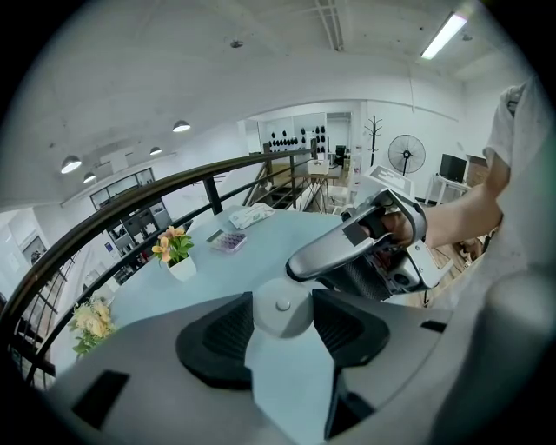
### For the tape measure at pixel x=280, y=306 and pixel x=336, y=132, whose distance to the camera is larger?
Pixel x=336, y=132

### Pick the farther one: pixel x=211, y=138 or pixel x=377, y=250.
Pixel x=211, y=138

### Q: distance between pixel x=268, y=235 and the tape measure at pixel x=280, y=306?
Around 391 mm

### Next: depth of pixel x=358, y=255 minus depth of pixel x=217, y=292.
Around -181 mm

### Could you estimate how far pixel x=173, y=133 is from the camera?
Around 3093 mm

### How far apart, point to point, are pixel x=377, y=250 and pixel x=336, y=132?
Around 5345 mm

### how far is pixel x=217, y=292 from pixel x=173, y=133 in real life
Around 5470 mm

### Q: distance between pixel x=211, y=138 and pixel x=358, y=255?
Around 5215 mm

